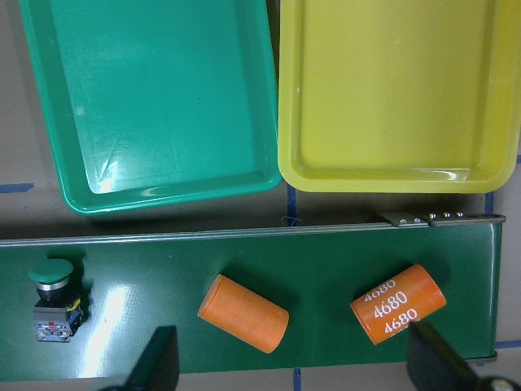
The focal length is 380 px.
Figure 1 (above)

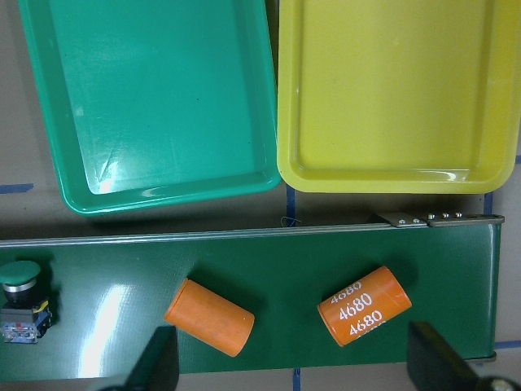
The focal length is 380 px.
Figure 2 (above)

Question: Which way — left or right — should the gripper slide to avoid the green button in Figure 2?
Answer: right

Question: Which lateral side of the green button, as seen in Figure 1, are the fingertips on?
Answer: right

